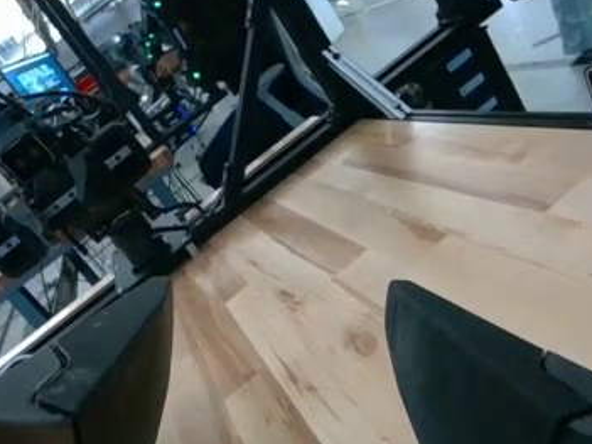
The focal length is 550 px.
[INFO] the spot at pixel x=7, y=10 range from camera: 412.1 cm
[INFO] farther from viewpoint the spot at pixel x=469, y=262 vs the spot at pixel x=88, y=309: the spot at pixel x=88, y=309
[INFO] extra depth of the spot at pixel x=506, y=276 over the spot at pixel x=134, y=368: 29.8 cm
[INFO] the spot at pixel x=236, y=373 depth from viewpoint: 45.2 cm
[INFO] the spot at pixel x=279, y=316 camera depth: 48.9 cm
